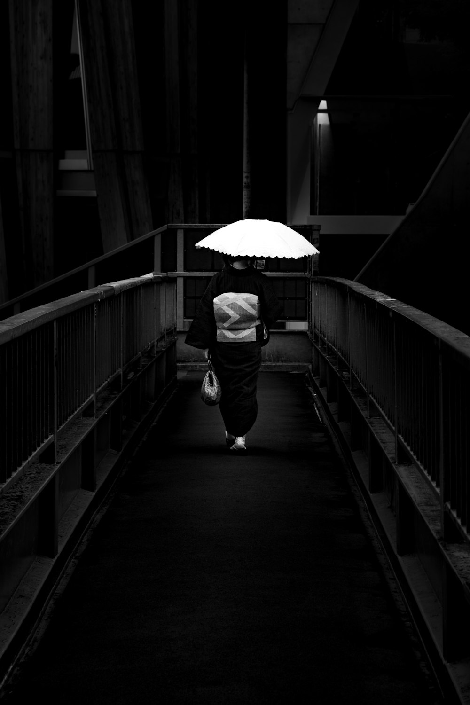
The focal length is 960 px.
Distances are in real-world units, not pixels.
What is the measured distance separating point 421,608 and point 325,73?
57.0ft

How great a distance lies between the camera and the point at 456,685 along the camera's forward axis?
10.8 feet

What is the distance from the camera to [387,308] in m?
5.23

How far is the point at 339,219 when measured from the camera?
2417 centimetres

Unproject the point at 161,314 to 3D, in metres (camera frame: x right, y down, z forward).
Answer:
(-0.86, -0.44, 11.31)

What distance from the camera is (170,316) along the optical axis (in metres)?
12.4

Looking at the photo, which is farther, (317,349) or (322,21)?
(322,21)

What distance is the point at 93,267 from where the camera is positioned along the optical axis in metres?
18.3

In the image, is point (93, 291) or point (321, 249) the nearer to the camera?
point (93, 291)

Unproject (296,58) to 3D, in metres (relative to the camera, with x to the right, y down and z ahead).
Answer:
(1.26, -6.02, 19.77)

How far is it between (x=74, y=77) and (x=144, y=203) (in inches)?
186

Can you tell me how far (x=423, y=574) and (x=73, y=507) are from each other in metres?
2.22

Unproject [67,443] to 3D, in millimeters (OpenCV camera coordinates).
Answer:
(-930, 505, 5352)

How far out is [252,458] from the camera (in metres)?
7.89

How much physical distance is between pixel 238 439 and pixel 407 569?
364cm

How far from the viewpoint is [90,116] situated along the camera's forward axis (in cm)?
1941

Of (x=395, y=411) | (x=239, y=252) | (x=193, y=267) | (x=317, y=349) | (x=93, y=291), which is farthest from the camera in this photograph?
(x=193, y=267)

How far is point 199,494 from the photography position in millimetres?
6613

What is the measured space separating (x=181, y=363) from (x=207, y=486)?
728 cm

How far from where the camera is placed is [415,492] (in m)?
4.32

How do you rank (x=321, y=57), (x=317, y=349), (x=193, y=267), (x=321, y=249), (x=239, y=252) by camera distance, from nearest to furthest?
(x=239, y=252) → (x=317, y=349) → (x=193, y=267) → (x=321, y=57) → (x=321, y=249)

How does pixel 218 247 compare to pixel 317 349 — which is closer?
pixel 218 247

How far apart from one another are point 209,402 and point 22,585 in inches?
147
